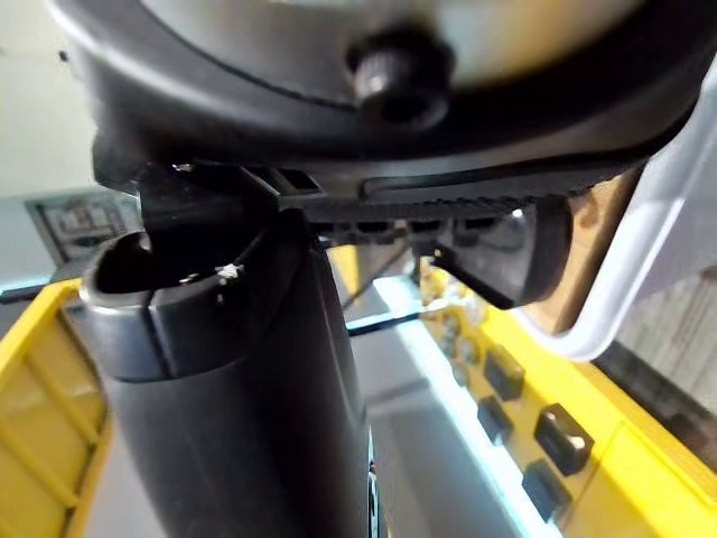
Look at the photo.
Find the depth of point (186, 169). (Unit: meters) I'd estimate 0.066 meters.
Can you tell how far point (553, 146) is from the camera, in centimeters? That's 6.2 centimeters.
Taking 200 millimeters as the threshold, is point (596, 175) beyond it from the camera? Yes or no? No.
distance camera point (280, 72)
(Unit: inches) That's 2.0 inches.
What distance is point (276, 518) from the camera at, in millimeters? 63 millimeters.
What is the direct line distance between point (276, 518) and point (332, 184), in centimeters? I get 6.5 centimeters.
